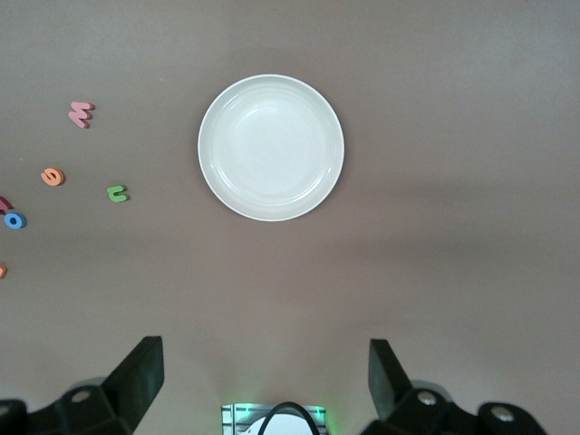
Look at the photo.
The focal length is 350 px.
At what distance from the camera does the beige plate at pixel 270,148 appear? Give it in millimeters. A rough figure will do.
495 mm
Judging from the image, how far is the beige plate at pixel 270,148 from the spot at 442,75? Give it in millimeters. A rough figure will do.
252 mm
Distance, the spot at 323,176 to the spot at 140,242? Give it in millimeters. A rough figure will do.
302 mm
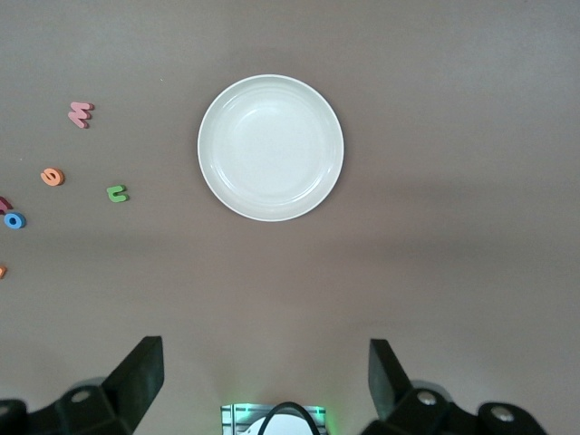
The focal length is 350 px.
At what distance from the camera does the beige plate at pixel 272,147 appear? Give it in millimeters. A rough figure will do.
495 mm
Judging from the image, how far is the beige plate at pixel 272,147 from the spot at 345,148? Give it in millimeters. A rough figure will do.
104 mm
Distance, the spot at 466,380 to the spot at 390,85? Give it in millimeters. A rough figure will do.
537 mm
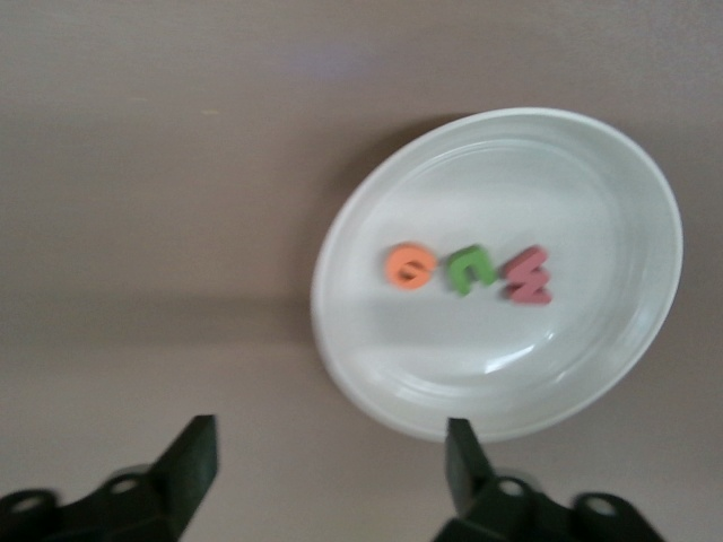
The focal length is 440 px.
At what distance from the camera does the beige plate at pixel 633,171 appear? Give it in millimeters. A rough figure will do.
215 mm
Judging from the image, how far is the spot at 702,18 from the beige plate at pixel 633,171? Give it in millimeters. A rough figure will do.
76 mm
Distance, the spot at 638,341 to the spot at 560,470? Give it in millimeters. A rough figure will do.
132 mm
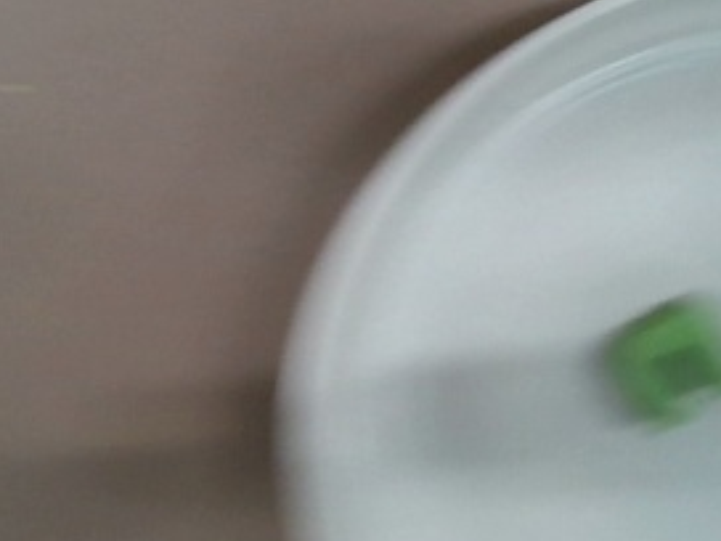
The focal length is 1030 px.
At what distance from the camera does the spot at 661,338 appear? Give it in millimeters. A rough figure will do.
230 mm
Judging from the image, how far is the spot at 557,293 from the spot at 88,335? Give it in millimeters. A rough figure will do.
107 mm
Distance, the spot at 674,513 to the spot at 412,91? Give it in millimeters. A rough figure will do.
118 mm
